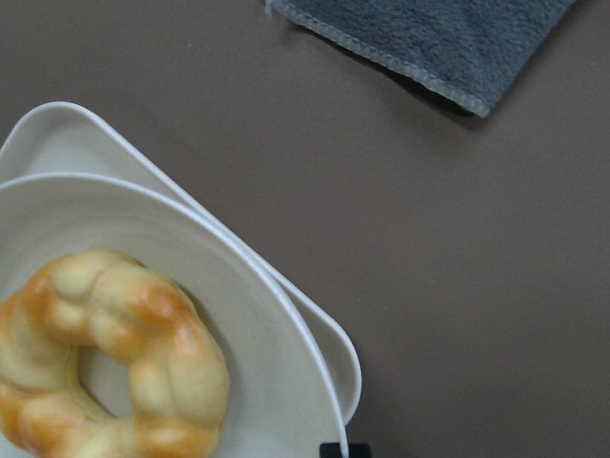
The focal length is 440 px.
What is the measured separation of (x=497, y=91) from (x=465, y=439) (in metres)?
0.16

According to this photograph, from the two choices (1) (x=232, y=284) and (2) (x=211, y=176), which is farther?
(2) (x=211, y=176)

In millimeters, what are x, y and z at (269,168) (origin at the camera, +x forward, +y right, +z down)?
(219, -18, -29)

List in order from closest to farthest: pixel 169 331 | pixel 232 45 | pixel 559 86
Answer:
pixel 169 331
pixel 559 86
pixel 232 45

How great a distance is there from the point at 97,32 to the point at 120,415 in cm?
19.2

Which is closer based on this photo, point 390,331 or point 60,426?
point 60,426

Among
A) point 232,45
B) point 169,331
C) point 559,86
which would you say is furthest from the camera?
point 232,45

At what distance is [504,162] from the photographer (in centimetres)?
19.6

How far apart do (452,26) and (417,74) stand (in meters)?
0.02

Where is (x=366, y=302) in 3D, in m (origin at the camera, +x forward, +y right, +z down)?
(0.215, 0.029, 0.037)

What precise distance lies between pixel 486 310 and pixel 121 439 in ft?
0.54

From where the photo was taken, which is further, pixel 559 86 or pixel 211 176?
pixel 211 176

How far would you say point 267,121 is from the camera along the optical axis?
217 mm

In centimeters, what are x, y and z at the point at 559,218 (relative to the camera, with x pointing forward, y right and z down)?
(19.4, 11.2, -0.4)

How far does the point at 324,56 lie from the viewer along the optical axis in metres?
0.21

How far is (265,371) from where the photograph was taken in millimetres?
180

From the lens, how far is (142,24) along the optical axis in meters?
0.23

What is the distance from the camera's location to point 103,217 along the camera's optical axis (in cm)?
18.2

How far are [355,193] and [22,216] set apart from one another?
0.15 metres

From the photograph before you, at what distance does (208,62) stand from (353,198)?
100 millimetres

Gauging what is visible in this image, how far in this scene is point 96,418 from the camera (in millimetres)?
189

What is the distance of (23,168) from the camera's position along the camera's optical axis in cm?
24.1

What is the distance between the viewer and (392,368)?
0.22 meters
